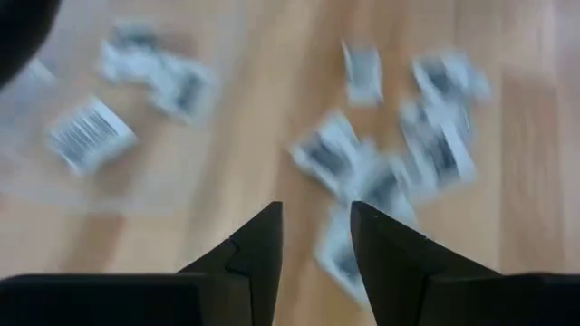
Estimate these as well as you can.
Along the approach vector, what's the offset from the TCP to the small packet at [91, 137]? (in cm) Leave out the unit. 11.1
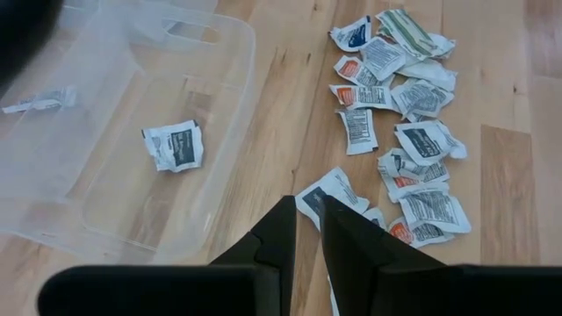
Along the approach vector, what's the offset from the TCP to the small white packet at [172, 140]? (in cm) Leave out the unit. 16.2
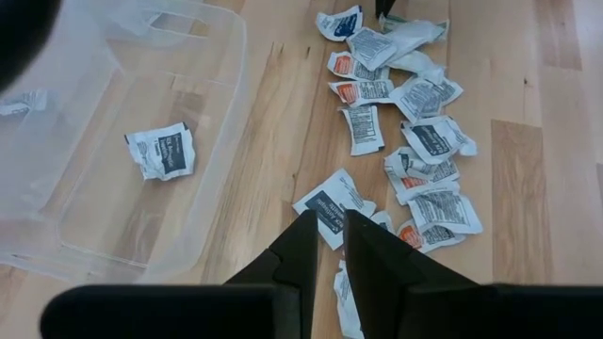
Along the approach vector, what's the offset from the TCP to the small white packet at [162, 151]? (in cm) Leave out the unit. 15.3
